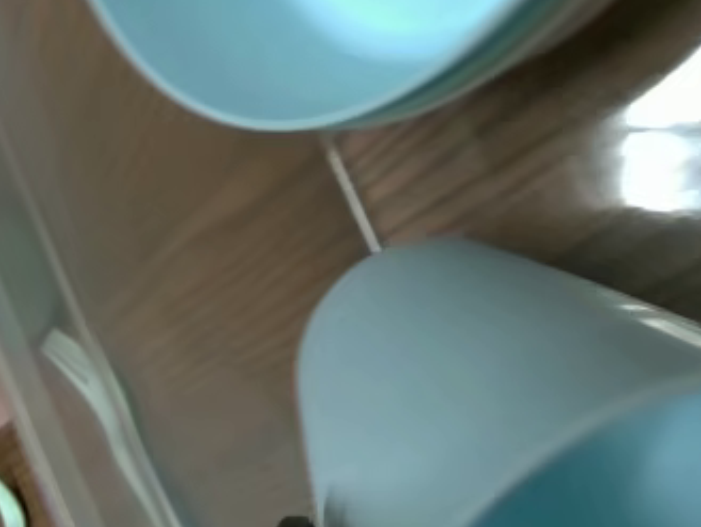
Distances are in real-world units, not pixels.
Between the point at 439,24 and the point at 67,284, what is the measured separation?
0.22m

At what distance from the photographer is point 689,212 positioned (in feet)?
0.45

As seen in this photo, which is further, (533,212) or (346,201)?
(346,201)

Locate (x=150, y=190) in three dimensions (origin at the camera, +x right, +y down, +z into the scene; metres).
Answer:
(-0.071, -0.025, 0.249)

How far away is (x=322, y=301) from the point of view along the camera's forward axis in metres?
0.20

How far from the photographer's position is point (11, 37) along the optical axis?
0.29 metres

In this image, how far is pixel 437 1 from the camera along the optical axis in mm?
144

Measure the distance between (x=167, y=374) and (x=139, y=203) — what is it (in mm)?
65

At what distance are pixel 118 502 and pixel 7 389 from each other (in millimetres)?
212

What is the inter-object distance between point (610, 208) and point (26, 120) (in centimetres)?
24.3

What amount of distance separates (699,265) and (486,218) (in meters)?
0.05

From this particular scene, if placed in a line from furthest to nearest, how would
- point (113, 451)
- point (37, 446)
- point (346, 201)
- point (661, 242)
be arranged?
point (113, 451) > point (346, 201) > point (661, 242) > point (37, 446)

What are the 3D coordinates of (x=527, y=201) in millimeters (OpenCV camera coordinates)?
(41, -14, 159)

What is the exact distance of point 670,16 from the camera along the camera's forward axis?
13.4 centimetres

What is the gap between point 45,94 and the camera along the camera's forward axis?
280mm

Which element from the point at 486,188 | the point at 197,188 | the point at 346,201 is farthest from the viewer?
the point at 197,188

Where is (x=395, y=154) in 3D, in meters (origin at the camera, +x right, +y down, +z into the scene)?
(0.012, -0.028, 0.180)

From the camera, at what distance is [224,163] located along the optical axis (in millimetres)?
221

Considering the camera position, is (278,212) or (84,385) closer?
(278,212)

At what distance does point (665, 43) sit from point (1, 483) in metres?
0.39

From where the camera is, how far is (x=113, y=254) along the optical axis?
271 mm

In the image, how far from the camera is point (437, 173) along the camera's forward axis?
173mm

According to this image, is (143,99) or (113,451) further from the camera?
(113,451)
